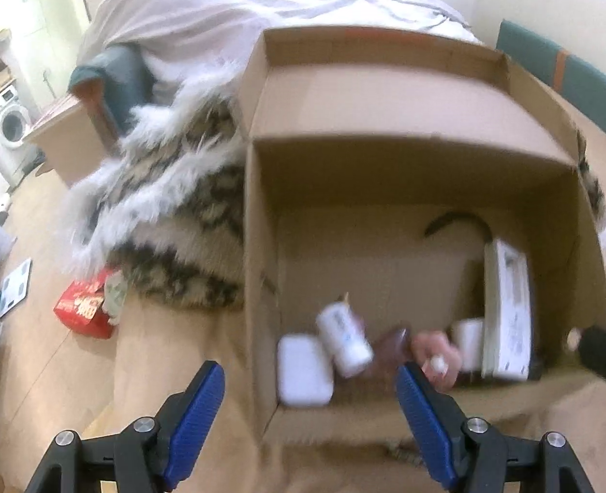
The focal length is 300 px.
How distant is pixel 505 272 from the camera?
8.48 inches

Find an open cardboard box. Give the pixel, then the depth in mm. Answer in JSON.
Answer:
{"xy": [411, 116], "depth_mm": 198}

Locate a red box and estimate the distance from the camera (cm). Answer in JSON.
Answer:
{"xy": [84, 310], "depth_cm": 69.6}

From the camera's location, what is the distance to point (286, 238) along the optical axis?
0.272m

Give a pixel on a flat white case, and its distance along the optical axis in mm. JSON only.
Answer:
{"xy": [304, 377], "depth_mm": 203}

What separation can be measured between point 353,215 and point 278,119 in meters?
0.117

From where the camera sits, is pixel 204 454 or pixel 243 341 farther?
pixel 243 341

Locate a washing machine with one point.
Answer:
(7,123)

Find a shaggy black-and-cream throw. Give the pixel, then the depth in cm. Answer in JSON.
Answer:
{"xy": [179, 198], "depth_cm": 23.8}

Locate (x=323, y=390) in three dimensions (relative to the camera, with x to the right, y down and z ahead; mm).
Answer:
(15, 104, 200)

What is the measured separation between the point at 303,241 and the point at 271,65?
0.204 metres

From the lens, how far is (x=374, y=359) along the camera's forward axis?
226 mm

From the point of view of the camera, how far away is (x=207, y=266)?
239mm

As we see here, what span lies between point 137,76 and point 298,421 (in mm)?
541

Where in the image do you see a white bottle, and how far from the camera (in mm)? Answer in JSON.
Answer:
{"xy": [346, 339], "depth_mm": 195}

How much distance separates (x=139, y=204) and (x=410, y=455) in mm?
318

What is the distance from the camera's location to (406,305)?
245 millimetres

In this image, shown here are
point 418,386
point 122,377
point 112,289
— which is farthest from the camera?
point 112,289

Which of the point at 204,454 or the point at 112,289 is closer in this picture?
the point at 204,454

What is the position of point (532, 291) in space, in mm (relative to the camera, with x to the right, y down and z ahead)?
(240, 39, 241)

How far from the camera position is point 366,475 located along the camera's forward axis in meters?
0.175

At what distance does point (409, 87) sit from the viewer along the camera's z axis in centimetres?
23.6

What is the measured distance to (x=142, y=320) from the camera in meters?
0.273
